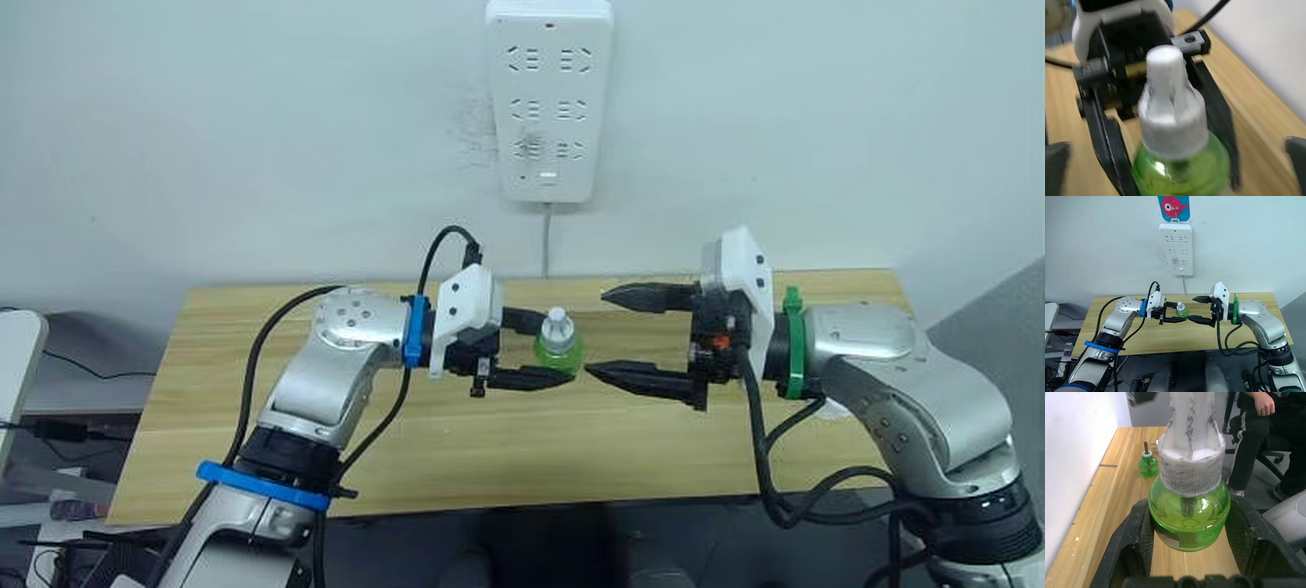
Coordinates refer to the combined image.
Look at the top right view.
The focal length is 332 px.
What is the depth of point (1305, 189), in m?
0.09
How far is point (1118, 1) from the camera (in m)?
0.17
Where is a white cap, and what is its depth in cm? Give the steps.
Pixel: (1171, 107)
Endpoints: (1137, 106), (1204, 99)
Apparent span = sqrt((1204 - 1137)^2 + (106 - 99)^2) = 67 px
Actual span ≈ 2.6 cm
Distance from the camera = focal length * actual span / apparent span = 332 * 2.6 / 67 = 12.9 cm
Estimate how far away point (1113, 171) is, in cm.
16.0
